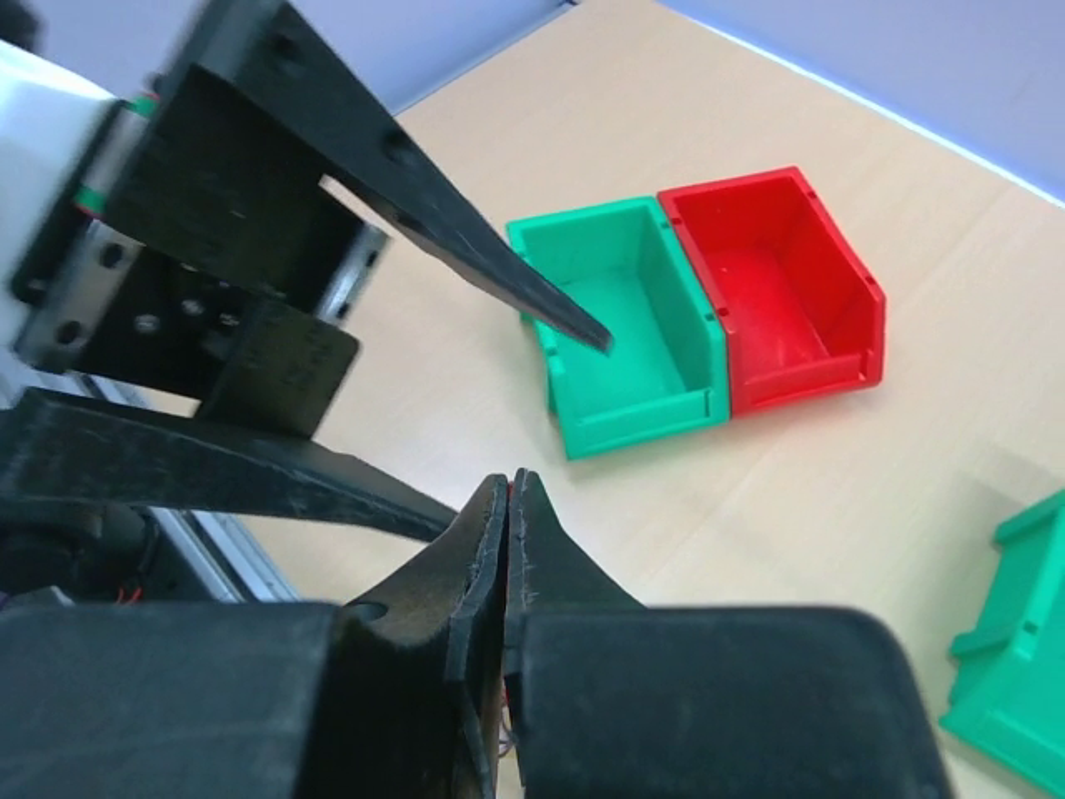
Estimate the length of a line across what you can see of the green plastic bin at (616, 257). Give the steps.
True size ≈ 18.2 cm
Edge pixels: (598, 206), (652, 438)
Apparent size = √((652 - 598)² + (438 - 206)²) = 238 px
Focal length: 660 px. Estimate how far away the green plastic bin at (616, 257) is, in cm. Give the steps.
Depth = focal length × true size / apparent size = 660 × 18.2 / 238 = 50.5 cm
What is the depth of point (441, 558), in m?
0.094
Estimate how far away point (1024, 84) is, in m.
0.563
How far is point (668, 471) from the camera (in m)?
0.479
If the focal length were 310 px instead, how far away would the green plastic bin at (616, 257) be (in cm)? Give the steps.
Depth = focal length × true size / apparent size = 310 × 18.2 / 238 = 23.7 cm
